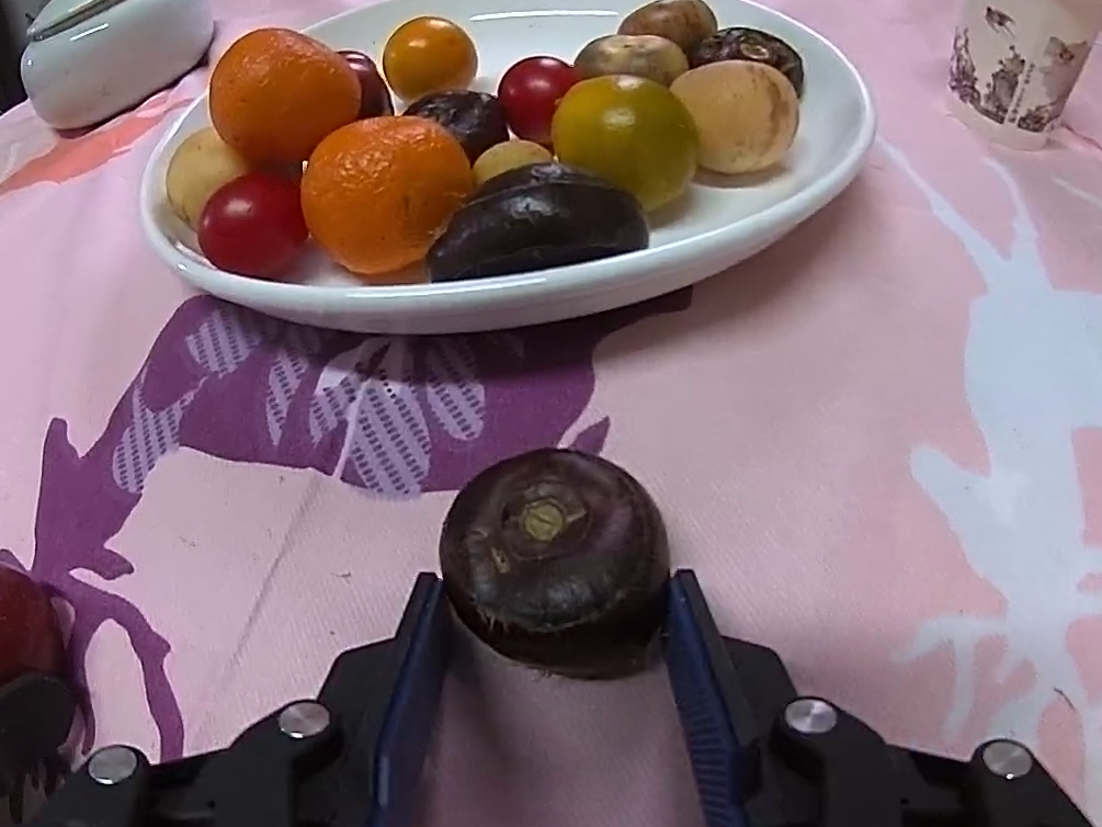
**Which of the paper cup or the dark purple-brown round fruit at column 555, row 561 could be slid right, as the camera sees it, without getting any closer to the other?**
the paper cup

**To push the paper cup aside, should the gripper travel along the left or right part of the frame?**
right

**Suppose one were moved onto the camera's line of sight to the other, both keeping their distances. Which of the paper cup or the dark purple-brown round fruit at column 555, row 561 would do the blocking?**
the dark purple-brown round fruit

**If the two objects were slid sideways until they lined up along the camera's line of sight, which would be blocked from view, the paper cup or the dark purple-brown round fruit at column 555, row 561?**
the paper cup

